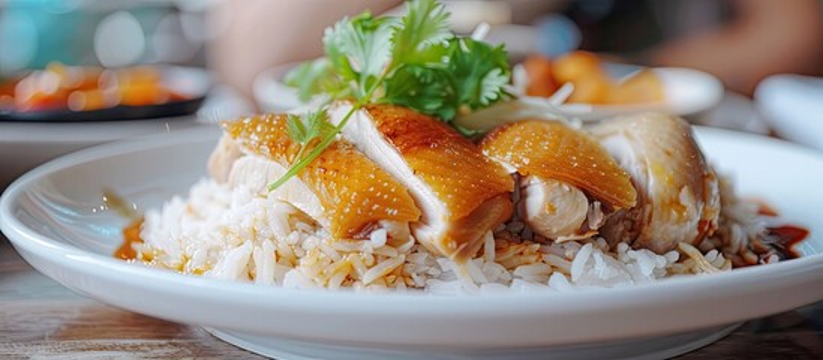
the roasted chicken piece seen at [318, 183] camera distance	47 centimetres
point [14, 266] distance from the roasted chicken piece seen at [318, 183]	13 centimetres
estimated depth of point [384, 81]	52 centimetres
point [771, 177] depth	59 centimetres
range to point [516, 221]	48 centimetres
